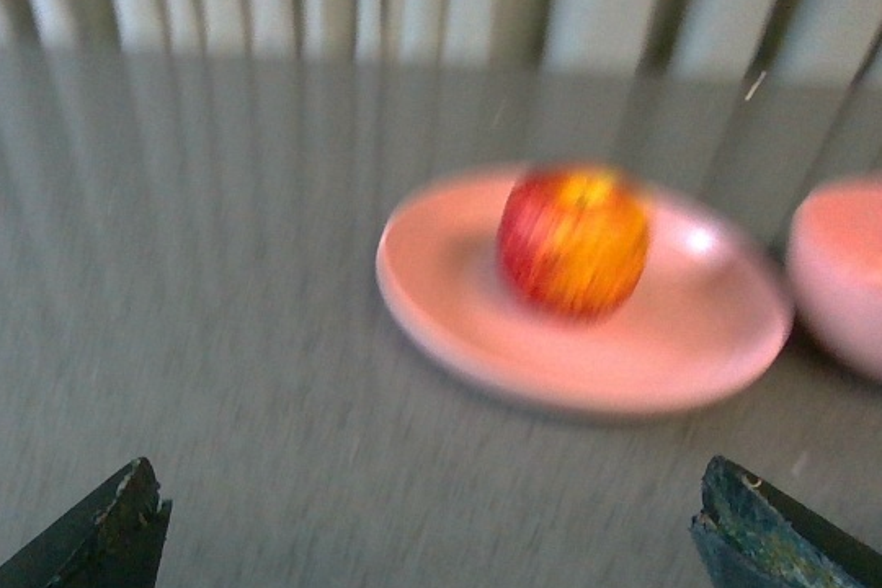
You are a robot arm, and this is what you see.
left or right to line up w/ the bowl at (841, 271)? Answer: right
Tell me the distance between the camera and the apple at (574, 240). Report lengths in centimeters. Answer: approx. 28.5 centimeters
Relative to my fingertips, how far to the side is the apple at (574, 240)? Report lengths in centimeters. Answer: right by 8.6 centimeters
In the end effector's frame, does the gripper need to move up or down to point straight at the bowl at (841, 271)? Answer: down
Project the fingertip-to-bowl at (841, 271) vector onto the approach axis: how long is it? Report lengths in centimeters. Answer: approx. 17.2 centimeters
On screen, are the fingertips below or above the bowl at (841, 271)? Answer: below
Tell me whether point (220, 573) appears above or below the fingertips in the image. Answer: below
